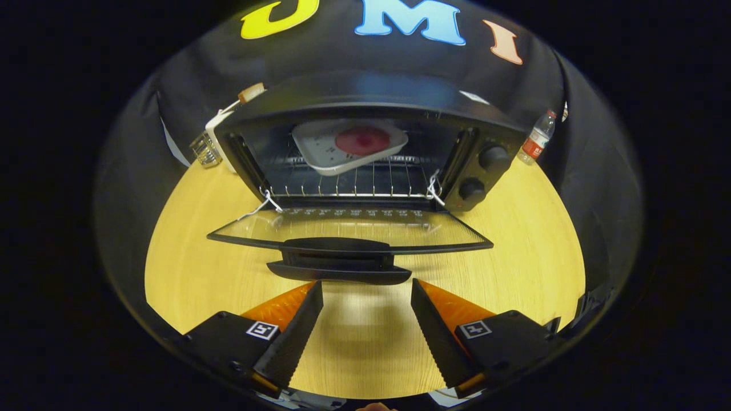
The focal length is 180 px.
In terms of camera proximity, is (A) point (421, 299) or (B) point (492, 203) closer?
(A) point (421, 299)

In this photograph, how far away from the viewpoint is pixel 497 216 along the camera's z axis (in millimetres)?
247

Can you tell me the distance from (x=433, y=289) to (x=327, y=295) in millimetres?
113

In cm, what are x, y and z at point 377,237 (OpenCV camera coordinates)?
(0.8, 3.9, 21.2)

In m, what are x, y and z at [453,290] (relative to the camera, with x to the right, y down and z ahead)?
(0.090, 0.102, 0.166)

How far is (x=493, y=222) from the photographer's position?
0.237 meters

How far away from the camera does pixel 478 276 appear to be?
17.1cm

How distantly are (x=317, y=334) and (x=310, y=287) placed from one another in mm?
73

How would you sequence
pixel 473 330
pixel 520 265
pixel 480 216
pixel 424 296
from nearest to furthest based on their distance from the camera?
pixel 473 330 < pixel 424 296 < pixel 520 265 < pixel 480 216

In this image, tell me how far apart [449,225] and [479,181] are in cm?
8.1

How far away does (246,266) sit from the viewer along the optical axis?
0.630 ft

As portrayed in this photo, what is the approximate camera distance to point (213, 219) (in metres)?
0.223

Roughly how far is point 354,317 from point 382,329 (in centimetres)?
3.2

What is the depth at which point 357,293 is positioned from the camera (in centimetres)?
17.3

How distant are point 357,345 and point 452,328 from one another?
4.46 inches

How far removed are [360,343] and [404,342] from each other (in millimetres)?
42

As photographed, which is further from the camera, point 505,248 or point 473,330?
point 505,248

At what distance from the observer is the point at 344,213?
0.766 feet

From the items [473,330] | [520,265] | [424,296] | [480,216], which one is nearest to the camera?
[473,330]

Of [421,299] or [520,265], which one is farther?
[520,265]

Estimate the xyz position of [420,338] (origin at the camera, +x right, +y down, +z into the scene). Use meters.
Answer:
(0.049, 0.148, 0.130)

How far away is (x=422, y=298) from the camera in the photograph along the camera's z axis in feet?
0.378

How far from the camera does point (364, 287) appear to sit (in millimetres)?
179
